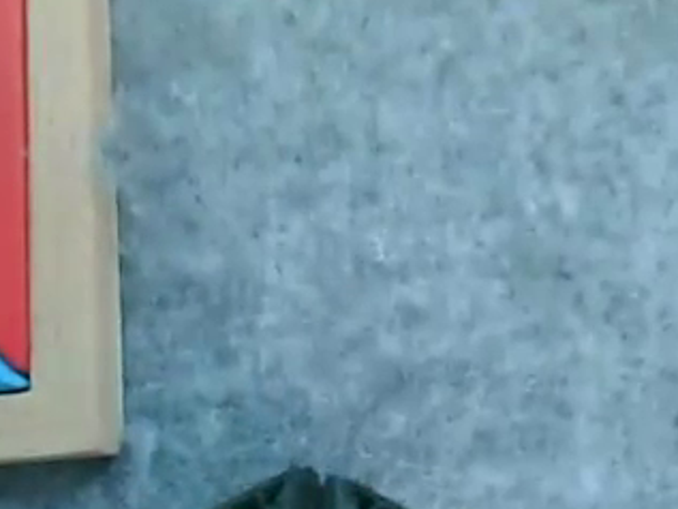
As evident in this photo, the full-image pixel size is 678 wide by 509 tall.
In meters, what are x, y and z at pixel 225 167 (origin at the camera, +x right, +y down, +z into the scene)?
(-0.017, -0.013, 0.150)

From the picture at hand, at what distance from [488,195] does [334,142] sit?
0.082 ft

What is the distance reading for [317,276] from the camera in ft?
0.473

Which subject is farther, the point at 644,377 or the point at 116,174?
the point at 116,174

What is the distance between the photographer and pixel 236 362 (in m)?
0.143

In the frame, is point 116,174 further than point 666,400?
Yes

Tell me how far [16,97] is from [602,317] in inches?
3.67

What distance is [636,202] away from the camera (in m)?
0.138

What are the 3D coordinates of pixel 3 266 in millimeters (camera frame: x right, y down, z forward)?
(-49, 2, 145)

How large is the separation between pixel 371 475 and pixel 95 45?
7.8 centimetres

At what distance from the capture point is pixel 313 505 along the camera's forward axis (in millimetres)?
119

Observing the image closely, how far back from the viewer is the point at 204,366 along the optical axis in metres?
0.144

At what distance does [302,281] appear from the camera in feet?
0.474

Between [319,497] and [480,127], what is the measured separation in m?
0.060

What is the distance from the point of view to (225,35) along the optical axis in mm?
155

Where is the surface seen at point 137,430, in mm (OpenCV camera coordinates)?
(-30, 26, 143)

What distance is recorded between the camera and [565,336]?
136 mm

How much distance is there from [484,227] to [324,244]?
24 mm

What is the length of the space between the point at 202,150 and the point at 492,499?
2.71 inches

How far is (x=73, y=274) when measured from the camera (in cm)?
14.2
